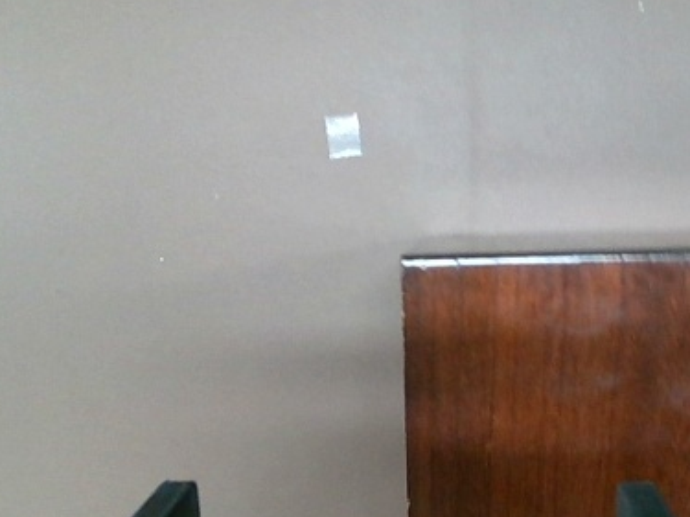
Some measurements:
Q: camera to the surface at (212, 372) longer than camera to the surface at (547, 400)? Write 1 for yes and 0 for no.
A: 1
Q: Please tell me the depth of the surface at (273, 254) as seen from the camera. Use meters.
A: 0.540
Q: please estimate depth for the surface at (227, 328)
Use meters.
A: 0.549
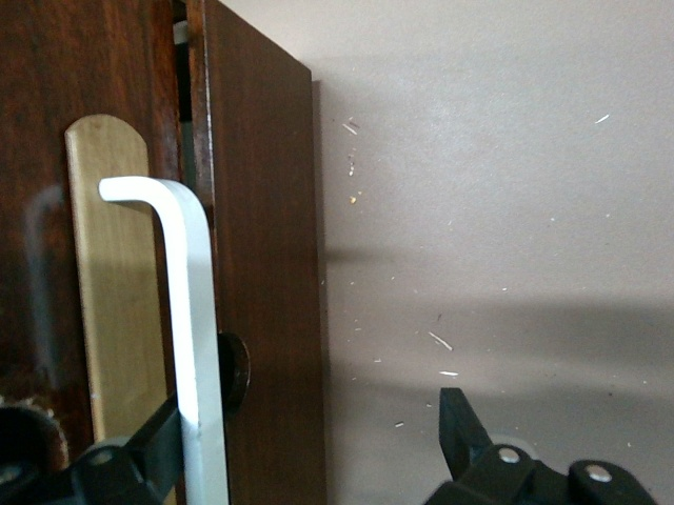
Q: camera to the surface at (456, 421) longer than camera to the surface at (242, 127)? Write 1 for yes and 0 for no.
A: 0
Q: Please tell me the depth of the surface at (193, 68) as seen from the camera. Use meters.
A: 0.163
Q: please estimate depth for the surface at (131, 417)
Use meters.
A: 0.142
